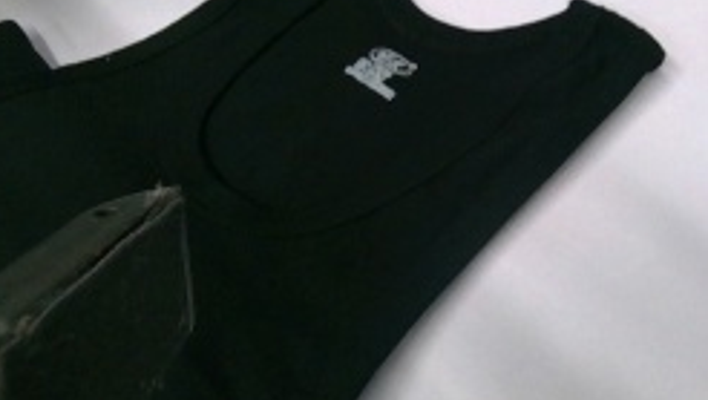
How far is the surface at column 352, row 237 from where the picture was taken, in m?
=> 0.241 m
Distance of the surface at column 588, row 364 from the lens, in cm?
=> 19.6 cm
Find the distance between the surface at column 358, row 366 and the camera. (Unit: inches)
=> 8.4 in
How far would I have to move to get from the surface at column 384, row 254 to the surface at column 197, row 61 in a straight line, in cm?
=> 15.1 cm
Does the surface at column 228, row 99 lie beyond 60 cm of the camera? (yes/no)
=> no
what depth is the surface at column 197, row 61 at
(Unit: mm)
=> 318 mm
